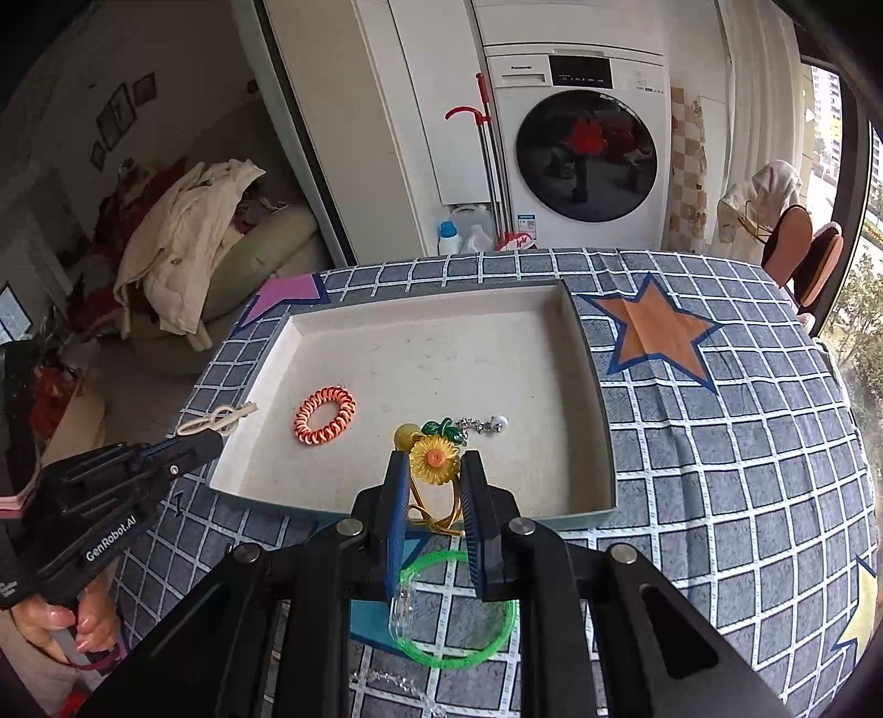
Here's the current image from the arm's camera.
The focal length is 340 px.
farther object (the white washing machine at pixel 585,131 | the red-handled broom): the red-handled broom
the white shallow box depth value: 28 centimeters
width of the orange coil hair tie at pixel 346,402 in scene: 6 centimeters
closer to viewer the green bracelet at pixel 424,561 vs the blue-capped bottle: the green bracelet
